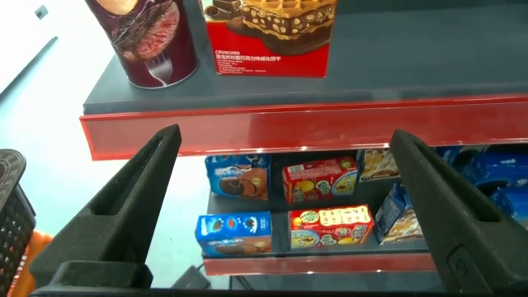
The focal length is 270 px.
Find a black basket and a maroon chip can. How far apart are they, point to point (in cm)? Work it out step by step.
Black basket: at (17, 213), depth ≈ 27.9 cm
Maroon chip can: at (145, 24), depth ≈ 19.2 cm
Difference in the image plane ≈ 23.2 cm
Depth difference = 27.9 - 19.2 = 8.7 cm
Distance = sqrt(difference in the image plane^2 + depth difference^2) = sqrt(23.2^2 + 8.7^2) = 24.8 cm
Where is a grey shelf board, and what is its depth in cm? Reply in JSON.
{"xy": [417, 49], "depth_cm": 25.0}
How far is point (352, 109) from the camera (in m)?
0.216
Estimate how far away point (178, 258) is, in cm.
106.2
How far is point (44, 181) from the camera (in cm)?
135.5
